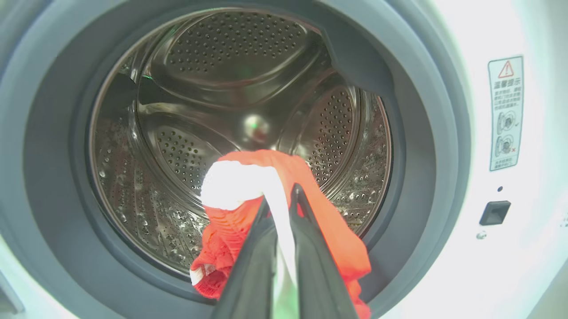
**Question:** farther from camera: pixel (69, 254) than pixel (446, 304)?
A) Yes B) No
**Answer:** B

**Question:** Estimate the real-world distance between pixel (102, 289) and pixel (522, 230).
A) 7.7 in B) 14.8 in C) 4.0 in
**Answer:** B

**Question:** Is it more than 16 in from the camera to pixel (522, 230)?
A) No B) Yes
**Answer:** A

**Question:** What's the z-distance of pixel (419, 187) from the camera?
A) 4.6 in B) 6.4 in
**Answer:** B

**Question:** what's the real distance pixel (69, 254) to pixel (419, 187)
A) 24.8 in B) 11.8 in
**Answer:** B

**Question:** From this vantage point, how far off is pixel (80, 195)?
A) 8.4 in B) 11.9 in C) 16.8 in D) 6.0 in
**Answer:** A

